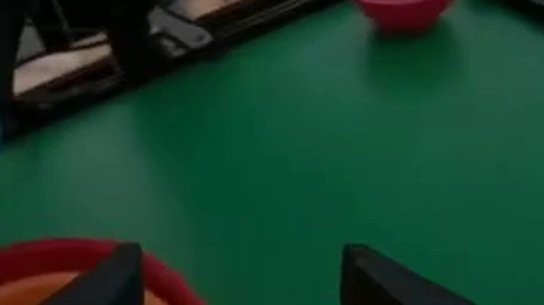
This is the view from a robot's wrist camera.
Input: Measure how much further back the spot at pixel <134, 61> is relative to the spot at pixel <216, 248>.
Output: 7.6 inches farther.
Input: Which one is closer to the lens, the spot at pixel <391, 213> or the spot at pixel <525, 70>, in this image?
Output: The closer one is the spot at pixel <391, 213>.
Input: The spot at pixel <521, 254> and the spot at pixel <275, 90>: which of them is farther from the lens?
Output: The spot at pixel <275, 90> lies farther out.
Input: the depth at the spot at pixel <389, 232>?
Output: 17.4 inches.
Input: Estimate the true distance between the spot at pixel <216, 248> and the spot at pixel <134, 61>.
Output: Best guess: 11.3 inches.
